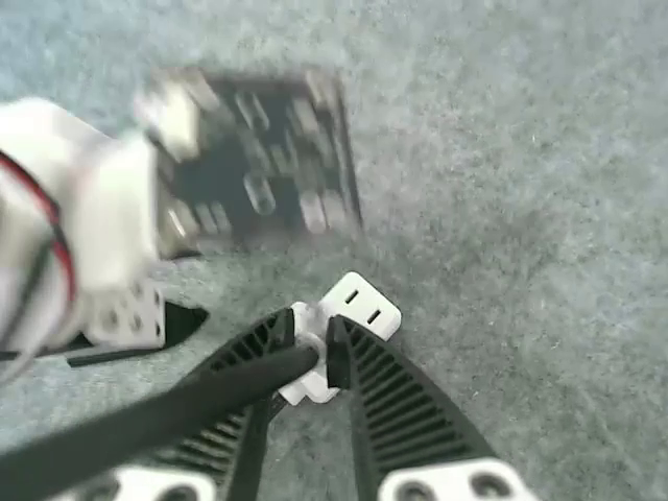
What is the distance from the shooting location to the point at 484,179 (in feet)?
0.741

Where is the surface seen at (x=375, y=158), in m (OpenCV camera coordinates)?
(0.015, -0.047, 0.236)

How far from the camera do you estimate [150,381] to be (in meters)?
0.209

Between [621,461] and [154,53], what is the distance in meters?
0.304

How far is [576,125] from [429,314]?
4.76 inches

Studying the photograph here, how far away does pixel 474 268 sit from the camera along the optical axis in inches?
8.32

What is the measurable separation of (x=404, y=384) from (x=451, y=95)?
0.610ft

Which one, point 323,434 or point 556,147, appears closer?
point 323,434

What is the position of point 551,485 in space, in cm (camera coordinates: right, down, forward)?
(7.9, 9.0, 18.0)

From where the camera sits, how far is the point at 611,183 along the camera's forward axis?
22.0 cm

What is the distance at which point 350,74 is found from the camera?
255 mm

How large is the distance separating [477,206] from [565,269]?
0.155 ft

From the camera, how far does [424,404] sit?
0.095 meters

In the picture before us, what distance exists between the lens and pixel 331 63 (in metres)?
0.259

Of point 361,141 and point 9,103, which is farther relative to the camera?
point 9,103

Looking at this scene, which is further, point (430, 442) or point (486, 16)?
point (486, 16)

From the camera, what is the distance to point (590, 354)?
0.195 meters

